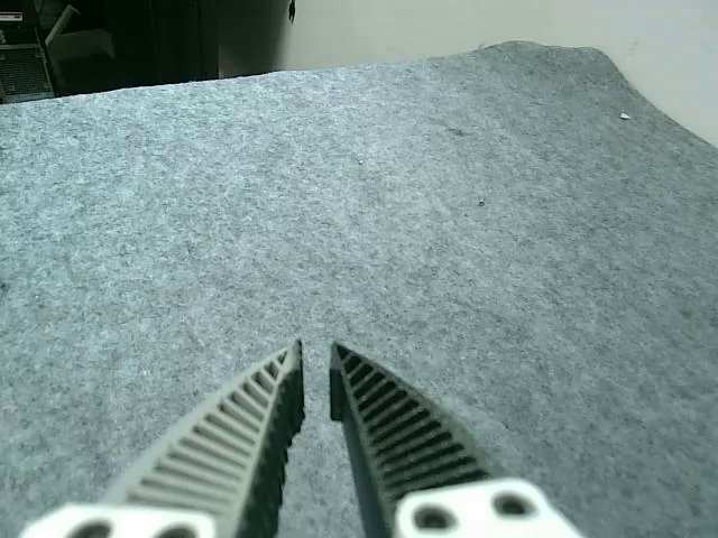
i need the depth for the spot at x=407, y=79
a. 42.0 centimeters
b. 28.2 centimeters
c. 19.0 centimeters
a
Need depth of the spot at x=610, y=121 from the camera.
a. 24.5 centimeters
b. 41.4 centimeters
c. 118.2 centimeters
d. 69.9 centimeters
b
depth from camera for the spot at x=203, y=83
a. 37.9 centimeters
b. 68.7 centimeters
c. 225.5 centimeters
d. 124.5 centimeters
a
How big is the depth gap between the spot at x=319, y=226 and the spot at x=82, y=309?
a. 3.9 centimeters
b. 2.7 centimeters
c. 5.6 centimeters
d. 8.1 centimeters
c
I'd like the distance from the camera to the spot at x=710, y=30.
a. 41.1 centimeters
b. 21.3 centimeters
a
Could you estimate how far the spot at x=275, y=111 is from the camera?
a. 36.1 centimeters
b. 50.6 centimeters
a
